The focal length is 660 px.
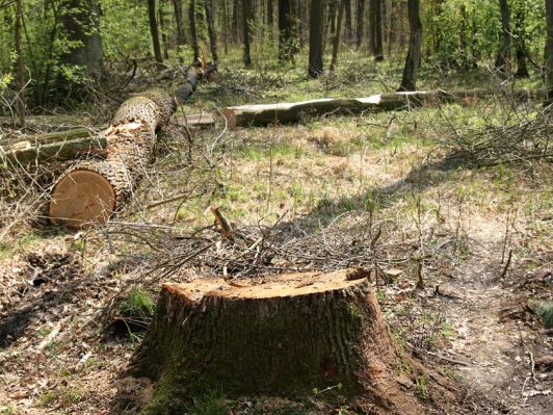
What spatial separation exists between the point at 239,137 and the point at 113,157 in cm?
351

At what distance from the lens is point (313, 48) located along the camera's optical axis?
21.2 m

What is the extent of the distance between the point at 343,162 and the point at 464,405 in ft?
19.6

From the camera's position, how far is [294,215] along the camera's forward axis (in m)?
7.72

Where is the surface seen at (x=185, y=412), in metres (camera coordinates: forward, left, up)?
(3.68, 0.51, -1.14)

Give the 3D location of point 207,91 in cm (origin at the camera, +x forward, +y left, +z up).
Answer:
(1766, 185, 312)

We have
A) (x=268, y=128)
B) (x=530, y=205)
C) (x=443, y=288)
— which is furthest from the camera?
(x=268, y=128)

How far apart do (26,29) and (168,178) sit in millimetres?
5963

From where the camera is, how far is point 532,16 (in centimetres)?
1731

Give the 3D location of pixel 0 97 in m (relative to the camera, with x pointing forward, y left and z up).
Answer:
(7.29, 3.04, 1.21)

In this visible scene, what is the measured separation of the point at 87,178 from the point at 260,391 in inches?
182

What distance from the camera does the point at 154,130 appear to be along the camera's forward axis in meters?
9.97

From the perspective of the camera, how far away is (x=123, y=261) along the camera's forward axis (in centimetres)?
632

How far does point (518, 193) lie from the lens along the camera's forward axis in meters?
7.88

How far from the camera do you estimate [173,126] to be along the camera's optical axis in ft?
36.9

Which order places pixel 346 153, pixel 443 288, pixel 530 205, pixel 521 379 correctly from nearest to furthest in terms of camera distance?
pixel 521 379 → pixel 443 288 → pixel 530 205 → pixel 346 153

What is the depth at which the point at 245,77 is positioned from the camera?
769 inches

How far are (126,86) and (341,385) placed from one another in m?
12.1

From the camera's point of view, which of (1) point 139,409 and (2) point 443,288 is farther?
(2) point 443,288

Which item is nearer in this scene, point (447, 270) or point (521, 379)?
point (521, 379)

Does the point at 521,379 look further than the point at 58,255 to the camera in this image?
No

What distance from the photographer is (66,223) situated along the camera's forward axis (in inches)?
297

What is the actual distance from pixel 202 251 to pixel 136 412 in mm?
1502
